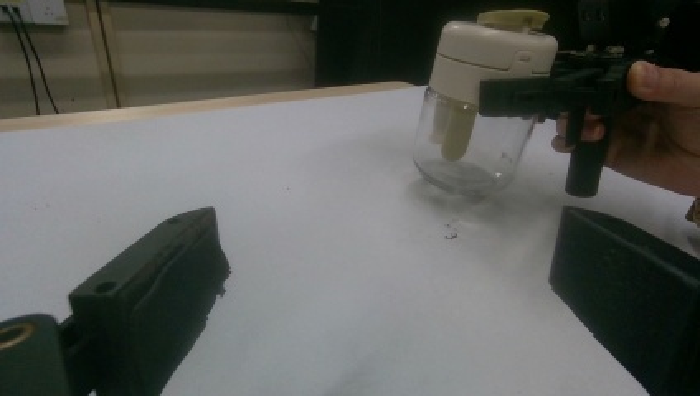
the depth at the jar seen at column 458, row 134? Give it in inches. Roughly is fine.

10 in.

